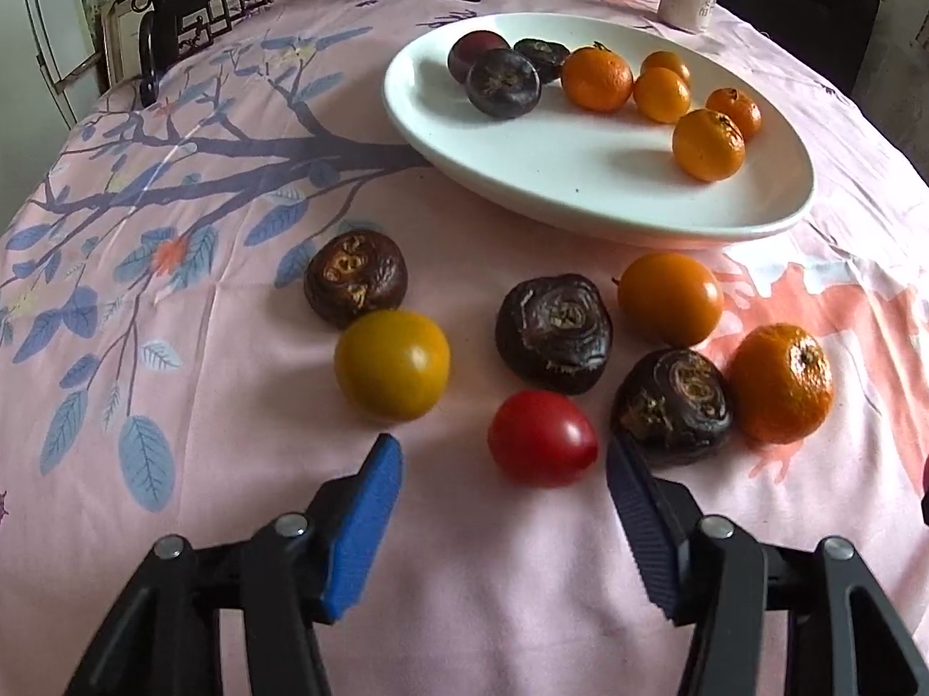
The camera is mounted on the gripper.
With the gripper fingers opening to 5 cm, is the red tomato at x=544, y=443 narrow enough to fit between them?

yes

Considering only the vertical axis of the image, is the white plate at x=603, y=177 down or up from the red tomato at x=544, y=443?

up

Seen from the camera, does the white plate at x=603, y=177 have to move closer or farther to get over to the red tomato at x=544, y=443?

closer

